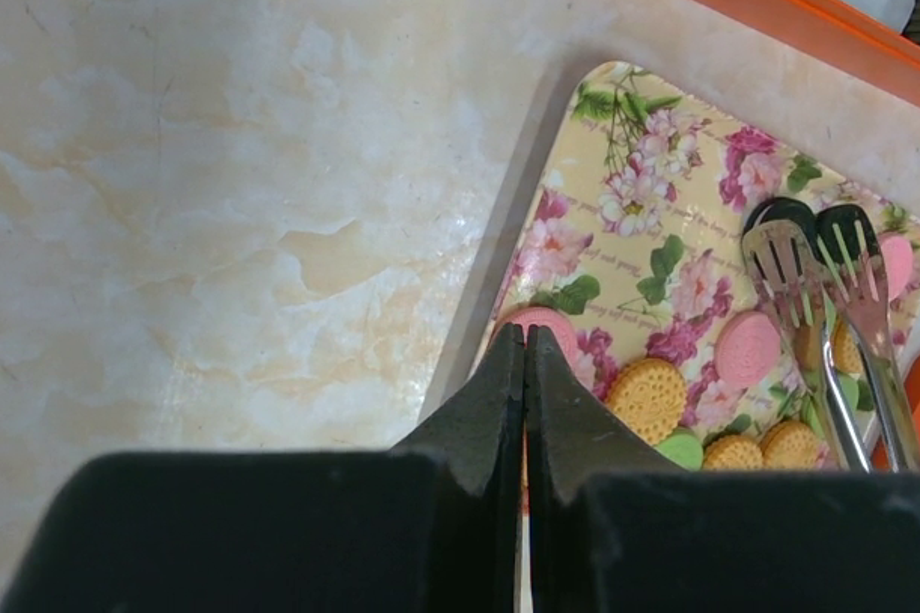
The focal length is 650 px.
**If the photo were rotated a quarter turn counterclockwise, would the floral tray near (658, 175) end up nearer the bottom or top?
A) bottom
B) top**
B

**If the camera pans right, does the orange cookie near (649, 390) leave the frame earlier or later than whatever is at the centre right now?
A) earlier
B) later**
B

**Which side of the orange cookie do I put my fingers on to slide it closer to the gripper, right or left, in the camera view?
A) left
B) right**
B

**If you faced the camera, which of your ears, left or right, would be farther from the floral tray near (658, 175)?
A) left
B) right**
B

